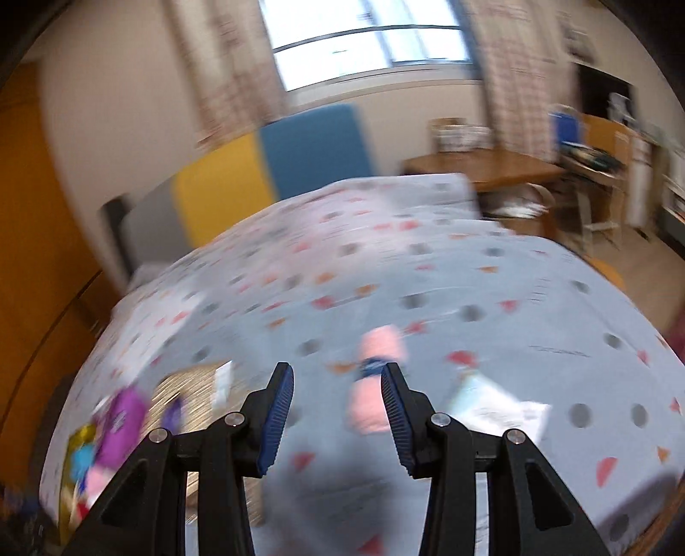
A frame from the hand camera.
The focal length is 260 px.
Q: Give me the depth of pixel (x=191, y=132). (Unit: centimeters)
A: 89.5
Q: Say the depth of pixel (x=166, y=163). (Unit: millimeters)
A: 954
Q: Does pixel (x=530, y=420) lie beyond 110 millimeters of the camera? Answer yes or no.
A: Yes
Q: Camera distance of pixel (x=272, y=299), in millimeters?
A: 526
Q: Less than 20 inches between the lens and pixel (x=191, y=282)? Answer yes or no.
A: No
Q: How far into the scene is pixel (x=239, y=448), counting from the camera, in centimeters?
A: 6.6
